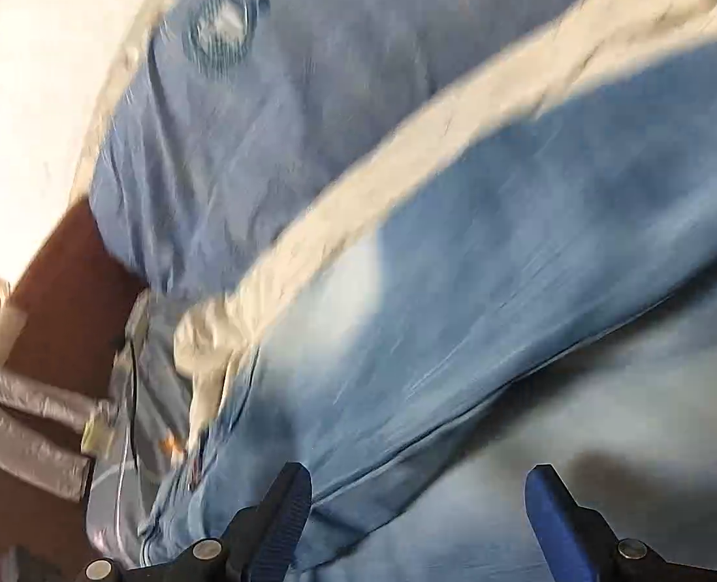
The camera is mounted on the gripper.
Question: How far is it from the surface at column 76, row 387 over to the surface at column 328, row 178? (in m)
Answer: Approx. 0.67 meters

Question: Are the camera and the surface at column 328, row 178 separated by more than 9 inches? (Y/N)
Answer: Y

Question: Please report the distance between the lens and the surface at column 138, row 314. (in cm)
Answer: Approx. 72 centimeters

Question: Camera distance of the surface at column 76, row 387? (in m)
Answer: Approx. 0.68 meters

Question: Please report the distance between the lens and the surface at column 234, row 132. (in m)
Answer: Approx. 0.48 meters

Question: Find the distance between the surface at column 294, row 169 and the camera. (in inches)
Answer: Approx. 19 inches

